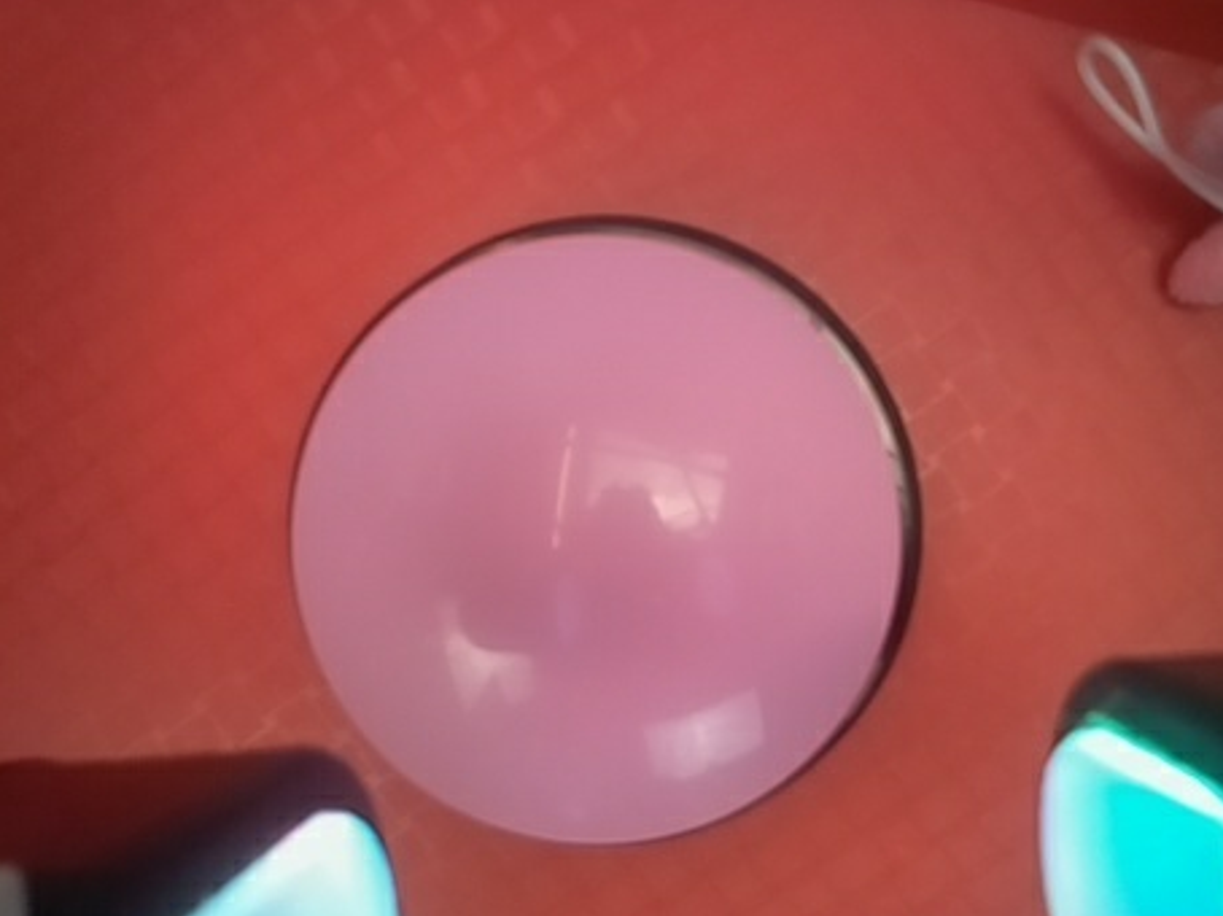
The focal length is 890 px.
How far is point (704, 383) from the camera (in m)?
0.101
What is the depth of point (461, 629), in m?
0.100
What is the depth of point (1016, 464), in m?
0.137
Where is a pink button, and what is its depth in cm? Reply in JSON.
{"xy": [607, 499], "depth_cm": 9.9}
